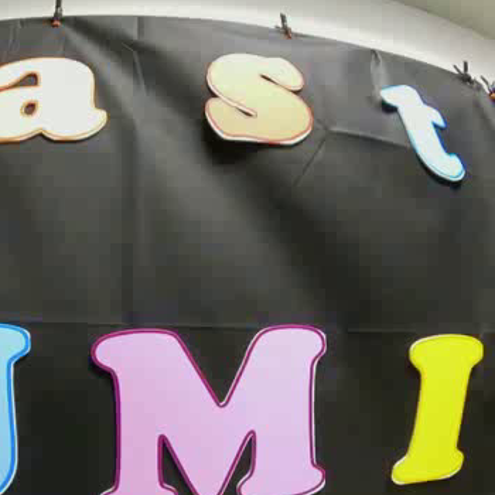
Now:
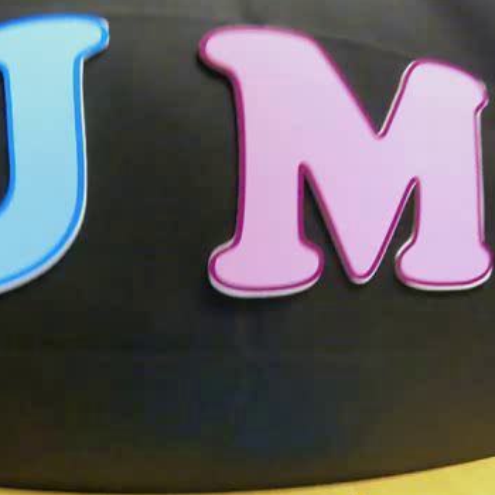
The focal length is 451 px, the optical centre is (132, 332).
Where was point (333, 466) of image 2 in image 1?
out of view
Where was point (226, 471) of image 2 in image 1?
out of view
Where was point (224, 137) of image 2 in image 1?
[108, 417]
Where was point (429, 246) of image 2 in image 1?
[264, 477]
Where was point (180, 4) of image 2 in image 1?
[80, 311]
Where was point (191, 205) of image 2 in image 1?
[86, 462]
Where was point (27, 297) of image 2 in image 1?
out of view
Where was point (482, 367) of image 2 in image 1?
out of view
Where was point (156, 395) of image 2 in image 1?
out of view
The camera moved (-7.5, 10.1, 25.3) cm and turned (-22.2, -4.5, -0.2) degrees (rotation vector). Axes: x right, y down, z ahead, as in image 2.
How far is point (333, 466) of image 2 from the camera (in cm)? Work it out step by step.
In image 1: out of view, so can't triangulate
Depth by eye ≈ 54.5 cm
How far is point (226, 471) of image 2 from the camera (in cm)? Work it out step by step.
In image 1: out of view, so can't triangulate
Depth by eye ≈ 55.2 cm
